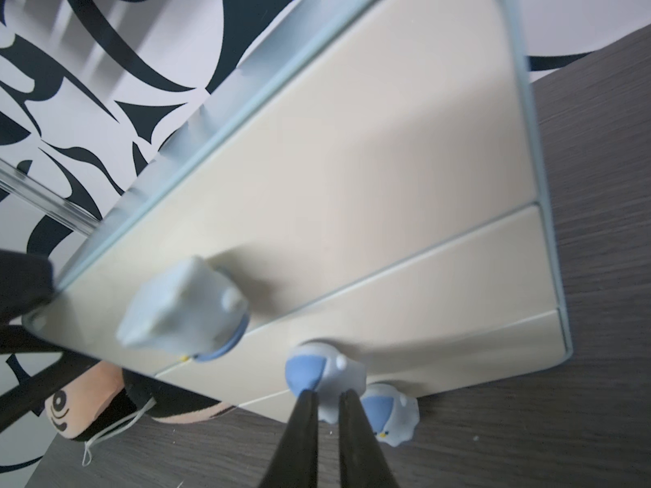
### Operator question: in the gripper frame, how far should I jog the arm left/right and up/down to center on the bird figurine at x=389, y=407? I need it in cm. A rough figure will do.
You'd move 2 cm right and 3 cm down.

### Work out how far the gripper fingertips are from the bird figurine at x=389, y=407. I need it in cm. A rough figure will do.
It's 4 cm.

